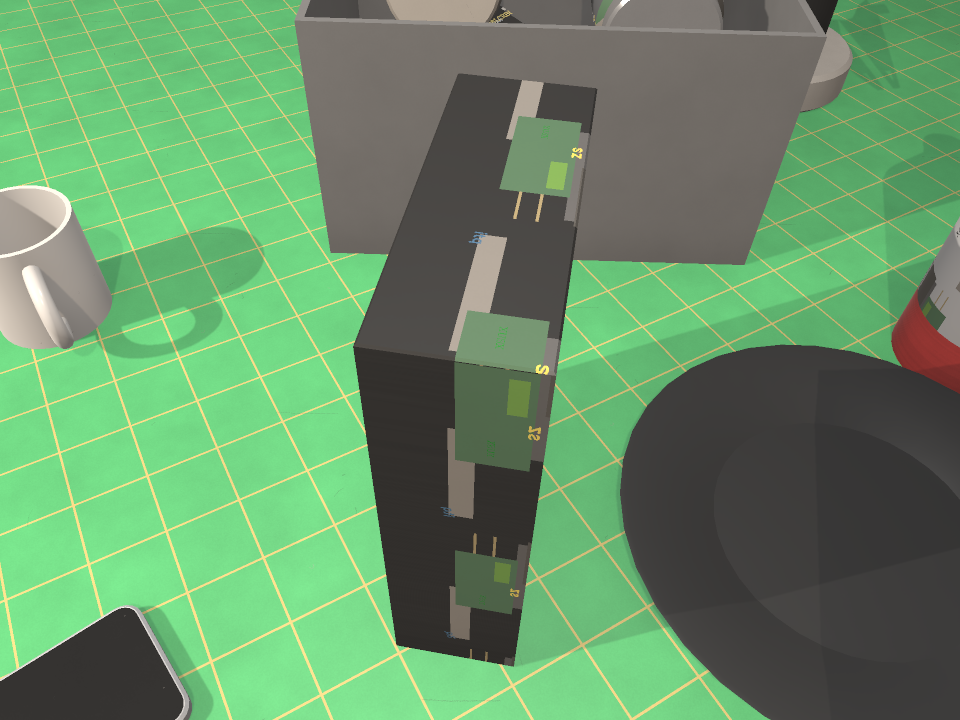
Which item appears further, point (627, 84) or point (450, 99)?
point (627, 84)

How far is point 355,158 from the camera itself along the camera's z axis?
1.666ft

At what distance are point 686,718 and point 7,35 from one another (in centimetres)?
84.8

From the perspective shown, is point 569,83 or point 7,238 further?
point 7,238

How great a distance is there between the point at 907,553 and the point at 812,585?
59mm

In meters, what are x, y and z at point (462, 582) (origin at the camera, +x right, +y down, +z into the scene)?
(-0.007, 0.089, 0.315)

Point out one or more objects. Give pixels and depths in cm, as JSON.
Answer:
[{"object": "mug", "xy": [48, 268], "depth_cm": 46.4}]

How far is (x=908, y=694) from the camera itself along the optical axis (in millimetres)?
359

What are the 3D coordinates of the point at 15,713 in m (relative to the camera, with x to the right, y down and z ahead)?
(-0.205, 0.156, 0.346)

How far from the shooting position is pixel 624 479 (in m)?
0.425

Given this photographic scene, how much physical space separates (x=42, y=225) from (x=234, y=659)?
0.316 meters

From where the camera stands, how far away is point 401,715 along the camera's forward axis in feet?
1.170

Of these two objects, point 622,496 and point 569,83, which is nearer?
point 622,496

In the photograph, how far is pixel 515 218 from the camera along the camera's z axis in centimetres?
25.7

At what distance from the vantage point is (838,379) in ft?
1.578

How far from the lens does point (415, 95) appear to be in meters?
0.474

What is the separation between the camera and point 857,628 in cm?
38.5

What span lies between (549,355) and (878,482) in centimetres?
31.2
